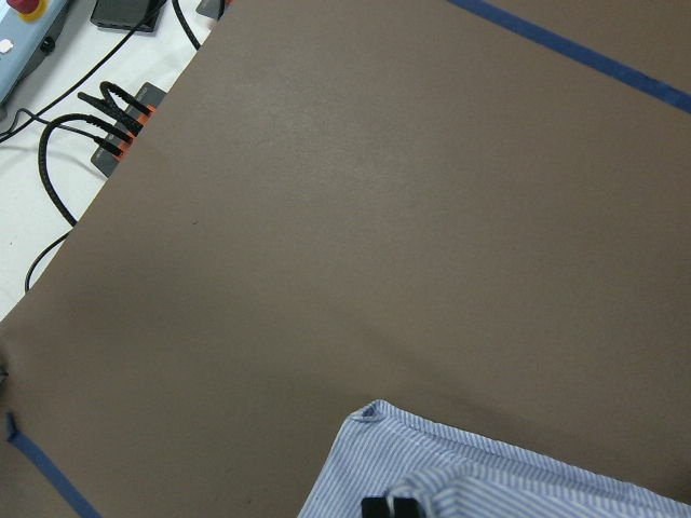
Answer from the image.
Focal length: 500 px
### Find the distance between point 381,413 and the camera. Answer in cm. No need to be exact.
27

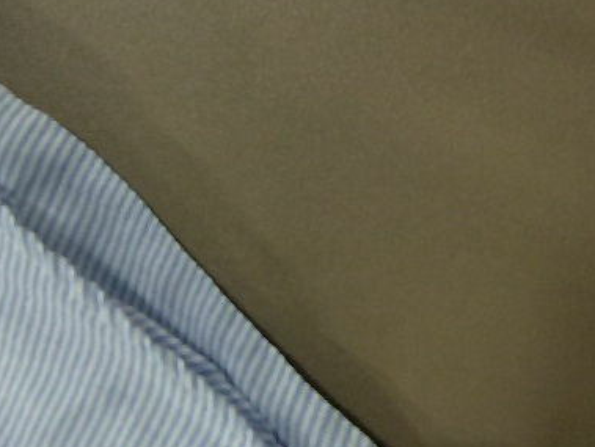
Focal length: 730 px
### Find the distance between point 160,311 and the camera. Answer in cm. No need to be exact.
16

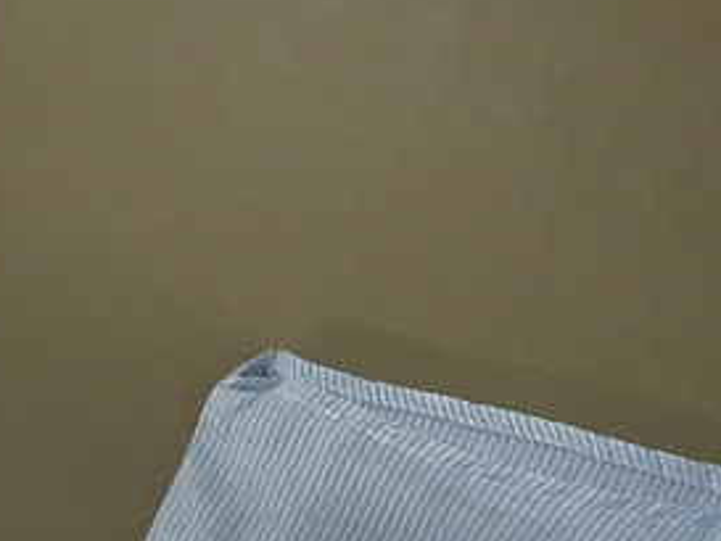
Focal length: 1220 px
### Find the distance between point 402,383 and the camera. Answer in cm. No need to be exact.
36

